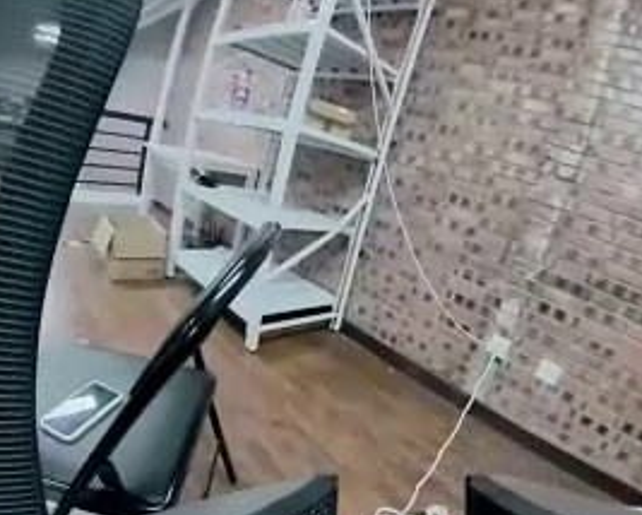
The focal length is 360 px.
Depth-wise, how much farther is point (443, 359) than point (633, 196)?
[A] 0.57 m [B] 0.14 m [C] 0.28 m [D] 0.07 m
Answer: [A] 0.57 m
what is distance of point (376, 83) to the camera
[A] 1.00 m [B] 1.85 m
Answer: [B] 1.85 m
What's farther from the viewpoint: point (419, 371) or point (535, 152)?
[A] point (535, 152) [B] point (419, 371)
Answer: [B] point (419, 371)
